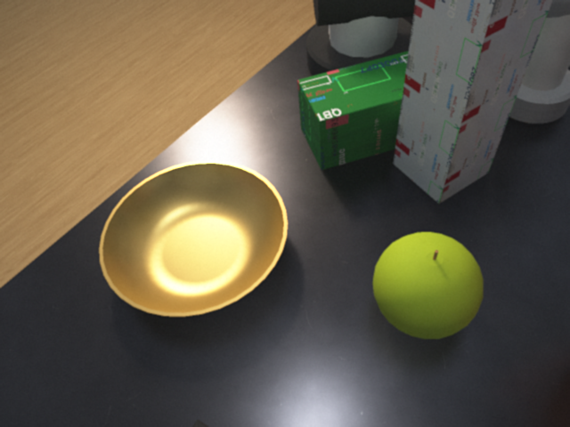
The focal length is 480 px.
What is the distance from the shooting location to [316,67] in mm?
586

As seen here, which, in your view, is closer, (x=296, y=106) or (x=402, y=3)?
(x=402, y=3)

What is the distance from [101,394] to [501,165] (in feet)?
1.42

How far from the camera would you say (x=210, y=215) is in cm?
48.5

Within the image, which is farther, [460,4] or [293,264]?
[293,264]

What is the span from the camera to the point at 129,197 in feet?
1.54

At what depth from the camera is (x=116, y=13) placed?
6.978ft

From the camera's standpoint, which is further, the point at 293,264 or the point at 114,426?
the point at 293,264

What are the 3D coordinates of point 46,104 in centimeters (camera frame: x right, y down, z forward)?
(-87.7, -40.2, 177.1)

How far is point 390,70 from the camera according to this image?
1.630ft

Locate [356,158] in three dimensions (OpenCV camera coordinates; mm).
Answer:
(77, -59, 517)

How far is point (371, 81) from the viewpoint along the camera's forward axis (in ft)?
1.60

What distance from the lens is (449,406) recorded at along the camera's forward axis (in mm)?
360

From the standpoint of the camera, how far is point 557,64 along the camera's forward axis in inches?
19.05

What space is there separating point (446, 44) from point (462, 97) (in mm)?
42

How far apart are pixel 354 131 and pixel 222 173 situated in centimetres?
13.9

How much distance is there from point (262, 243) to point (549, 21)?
34.5 cm

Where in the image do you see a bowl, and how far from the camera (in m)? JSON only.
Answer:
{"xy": [193, 238], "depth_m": 0.469}
